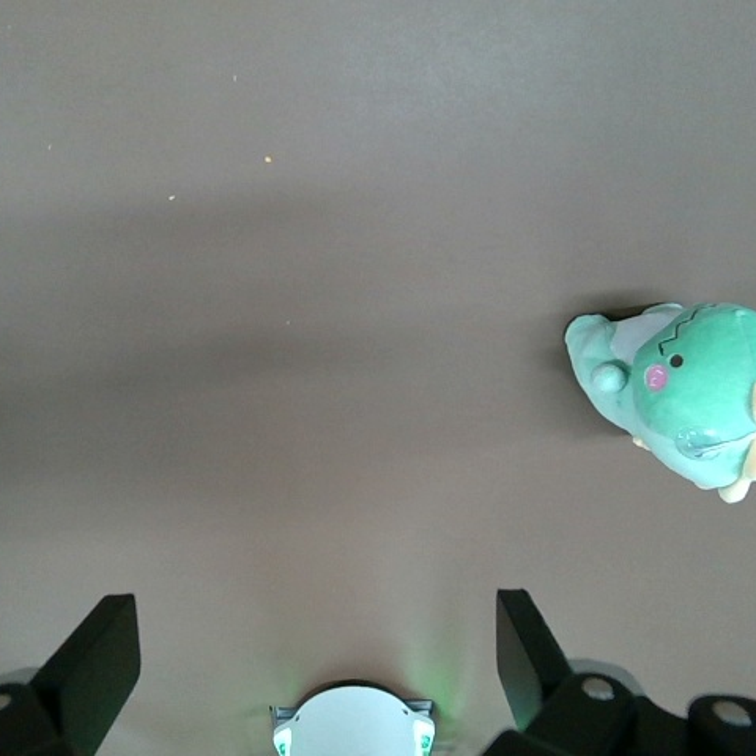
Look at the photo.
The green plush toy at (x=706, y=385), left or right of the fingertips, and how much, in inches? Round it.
9 inches right to line up with the green plush toy at (x=706, y=385).
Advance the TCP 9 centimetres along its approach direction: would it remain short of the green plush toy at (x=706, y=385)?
Yes
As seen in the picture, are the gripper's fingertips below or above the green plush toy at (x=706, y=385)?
In the picture, the gripper's fingertips are below the green plush toy at (x=706, y=385).
